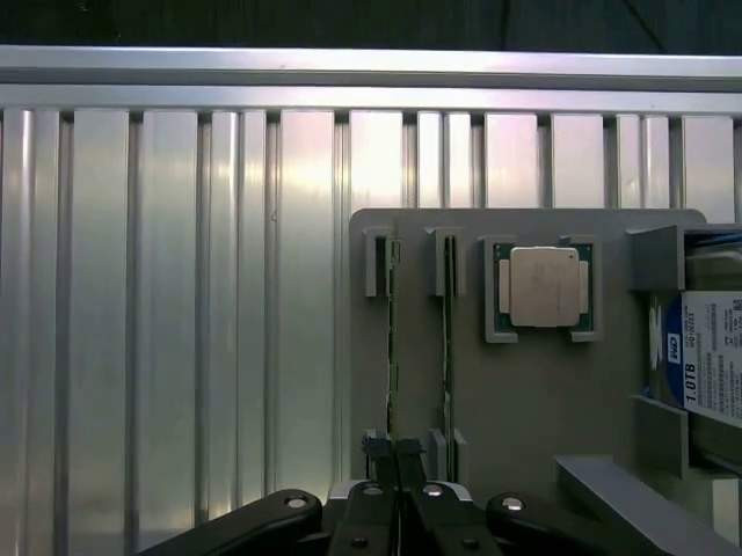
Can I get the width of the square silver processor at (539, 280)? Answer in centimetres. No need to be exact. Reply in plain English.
From the image, the width of the square silver processor at (539, 280) is estimated at 5 cm.
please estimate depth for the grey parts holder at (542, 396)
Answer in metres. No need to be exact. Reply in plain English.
Relative to the camera, the grey parts holder at (542, 396) sits at a depth of 0.26 m.
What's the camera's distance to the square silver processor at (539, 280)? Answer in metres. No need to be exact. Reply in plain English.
Measured from the camera, the square silver processor at (539, 280) is 0.24 m away.
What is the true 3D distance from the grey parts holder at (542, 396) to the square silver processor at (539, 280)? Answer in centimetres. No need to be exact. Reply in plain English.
Measured in 3D, the distance from the grey parts holder at (542, 396) to the square silver processor at (539, 280) is 7 cm.
